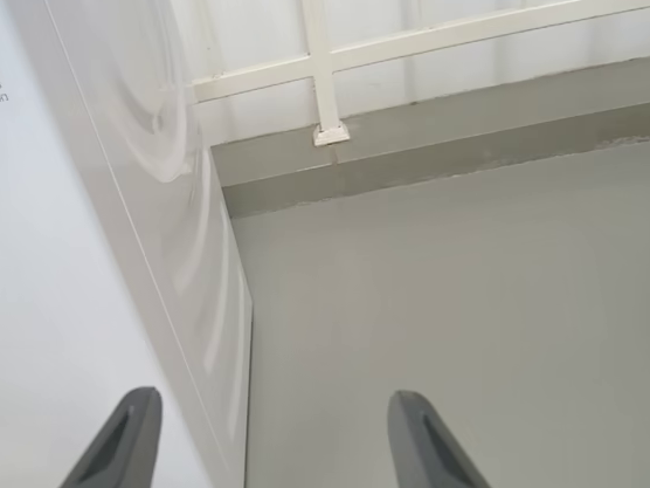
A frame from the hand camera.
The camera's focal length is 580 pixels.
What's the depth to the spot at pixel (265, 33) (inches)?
It's 42.1 inches away.
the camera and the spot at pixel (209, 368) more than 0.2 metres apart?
yes
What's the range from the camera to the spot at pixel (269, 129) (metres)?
Close to 1.173 metres.
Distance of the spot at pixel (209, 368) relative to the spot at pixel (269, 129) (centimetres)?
Approximately 73.9 centimetres.
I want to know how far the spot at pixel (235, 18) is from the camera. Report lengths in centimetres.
105.3 centimetres or so.
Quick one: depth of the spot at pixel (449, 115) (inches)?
About 46.1 inches from the camera.
